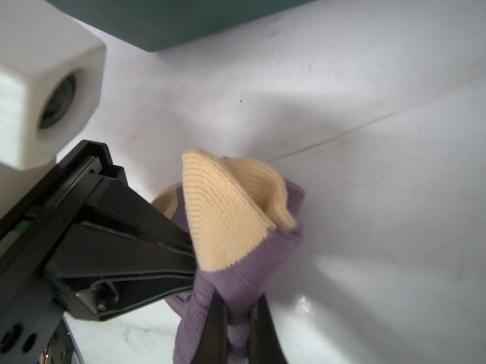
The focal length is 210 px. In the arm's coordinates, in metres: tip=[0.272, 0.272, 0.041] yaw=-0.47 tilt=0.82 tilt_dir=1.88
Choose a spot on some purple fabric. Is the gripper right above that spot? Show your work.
Purple fabric: at (240, 282)
Spot straight below the gripper: (265, 274)
Offset right in the picture ≈ 0.016 m (measured parallel to the ground, though from here the point appears left of the landing spot)
Offset up in the picture ≈ 0.014 m (measured parallel to the ground, though from here the point appears below the landing spot)
Picture right, in the arm's axes = (cos(yaw), sin(yaw)) = (cos(-0.47), sin(-0.47)) = (0.892, -0.453)
Picture up, in the arm's axes = (-sin(yaw), cos(yaw)) = (0.453, 0.892)
Move = offset right · picture right + offset up · picture up = 0.016 · (0.892, -0.453) + 0.014 · (0.453, 0.892) = (0.021, 0.005) m
Target = tip + move = (0.272, 0.272) + (0.021, 0.005) = (0.293, 0.277) m
Distance to move = √(0.021² + 0.005²) = 0.022 m
Lined up (within 0.02 m)? 0.022 ≥ 0.02, so no
